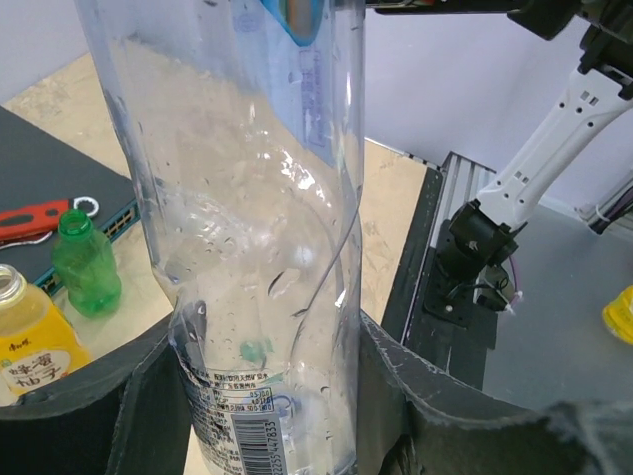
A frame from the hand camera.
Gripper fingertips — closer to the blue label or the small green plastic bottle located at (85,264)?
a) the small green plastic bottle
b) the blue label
b
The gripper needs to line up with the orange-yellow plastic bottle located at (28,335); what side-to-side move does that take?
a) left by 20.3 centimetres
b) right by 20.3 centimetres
a
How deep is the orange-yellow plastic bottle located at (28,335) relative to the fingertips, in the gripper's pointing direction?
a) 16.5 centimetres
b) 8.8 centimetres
b
